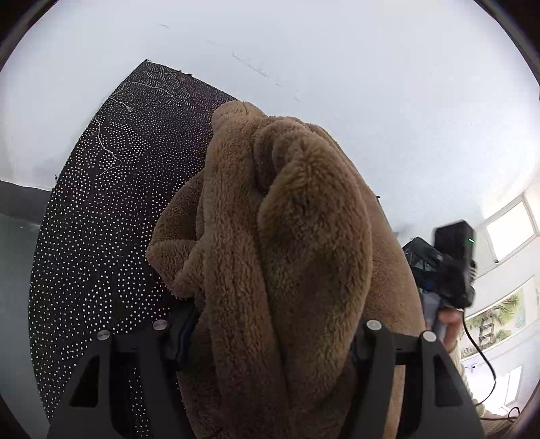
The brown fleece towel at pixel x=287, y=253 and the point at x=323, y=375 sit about 4.9 centimeters from each other.
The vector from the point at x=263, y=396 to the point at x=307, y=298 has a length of 4.4 centimeters.
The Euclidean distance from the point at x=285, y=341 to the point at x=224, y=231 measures 4.7 centimeters.
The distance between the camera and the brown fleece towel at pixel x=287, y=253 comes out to 7.1 centimeters.
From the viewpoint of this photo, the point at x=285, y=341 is 7.0 centimeters away.
